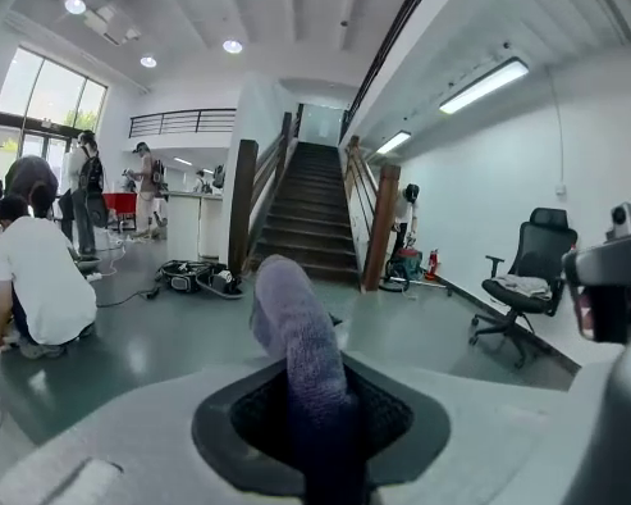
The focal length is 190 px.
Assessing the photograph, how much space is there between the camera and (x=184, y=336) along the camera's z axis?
870 millimetres

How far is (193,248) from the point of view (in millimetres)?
1651

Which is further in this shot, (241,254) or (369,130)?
(369,130)

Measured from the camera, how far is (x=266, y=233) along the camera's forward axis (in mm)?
2327

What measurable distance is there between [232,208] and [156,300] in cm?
99.1

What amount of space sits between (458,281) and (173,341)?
9.219 feet

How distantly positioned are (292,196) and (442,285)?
8.386 ft

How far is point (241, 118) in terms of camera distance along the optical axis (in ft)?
4.989

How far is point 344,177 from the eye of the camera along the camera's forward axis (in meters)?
3.830

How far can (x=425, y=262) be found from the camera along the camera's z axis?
9.300ft

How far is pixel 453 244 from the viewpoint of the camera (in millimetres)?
2246

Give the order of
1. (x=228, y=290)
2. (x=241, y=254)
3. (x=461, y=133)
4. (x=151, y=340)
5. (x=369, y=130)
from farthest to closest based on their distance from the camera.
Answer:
(x=369, y=130)
(x=461, y=133)
(x=241, y=254)
(x=228, y=290)
(x=151, y=340)

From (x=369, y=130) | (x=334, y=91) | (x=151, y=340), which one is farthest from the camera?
(x=334, y=91)

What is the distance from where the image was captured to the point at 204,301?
1241 mm

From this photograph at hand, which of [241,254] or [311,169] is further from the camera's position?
[311,169]

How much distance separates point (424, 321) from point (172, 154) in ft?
25.839

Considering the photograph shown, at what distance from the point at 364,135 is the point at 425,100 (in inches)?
57.64

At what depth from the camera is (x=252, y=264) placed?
6.524 ft

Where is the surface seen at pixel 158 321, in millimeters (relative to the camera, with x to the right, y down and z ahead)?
(-923, 394, 924)

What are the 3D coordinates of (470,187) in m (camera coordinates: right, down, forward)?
(1.957, -0.836, 1.993)

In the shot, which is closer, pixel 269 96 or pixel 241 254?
pixel 241 254

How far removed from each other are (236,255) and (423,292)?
2.040m

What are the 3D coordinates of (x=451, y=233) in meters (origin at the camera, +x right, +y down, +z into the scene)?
(1.858, -0.264, 2.317)
